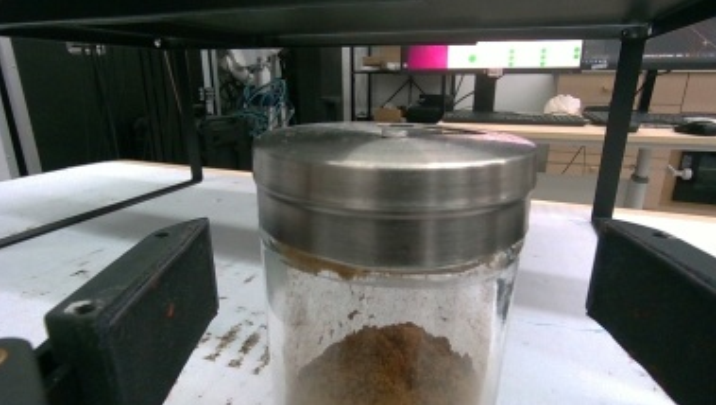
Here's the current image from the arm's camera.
Query: How far is the spot at pixel [21, 190] located from the spot at pixel [303, 186], in cm? Answer in JSON.
Result: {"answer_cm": 50.4}
Query: How far is the spot at pixel [65, 86] located from the ungrasped spice jar at [392, 277], in cm? Answer in JSON.
Result: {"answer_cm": 208.0}
Query: How far is the spot at pixel [637, 127] located from the spot at pixel [337, 334], in cm? Answer in JSON.
Result: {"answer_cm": 129.3}
Query: How far is the spot at pixel [660, 110] located from the spot at pixel [133, 209], in cm? Answer in JSON.
Result: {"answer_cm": 248.4}
Query: Depth reading at the ungrasped spice jar at [392, 277], in cm? Answer in JSON.
Result: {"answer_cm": 5.7}
Query: How far into the scene is the spot at pixel [660, 110], counting from the camera, in cm? Answer in JSON.
Result: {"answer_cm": 207.1}
